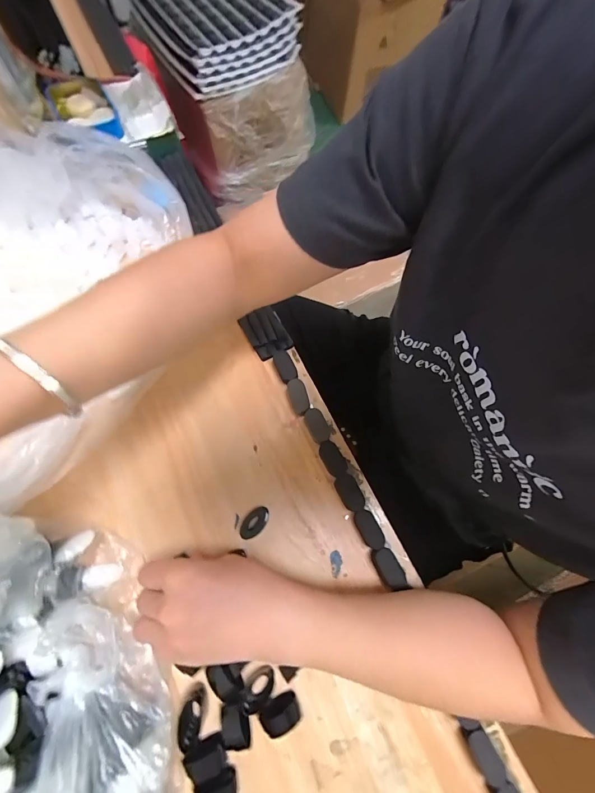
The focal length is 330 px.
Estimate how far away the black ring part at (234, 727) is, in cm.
27.4
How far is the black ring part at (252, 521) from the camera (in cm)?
32.0
